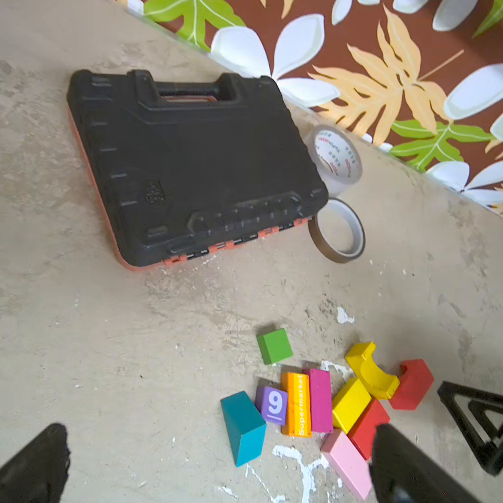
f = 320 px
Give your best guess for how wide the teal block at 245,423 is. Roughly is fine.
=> 4 cm.
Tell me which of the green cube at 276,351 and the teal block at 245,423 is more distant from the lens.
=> The green cube.
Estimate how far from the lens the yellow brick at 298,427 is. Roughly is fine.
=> 33 cm.
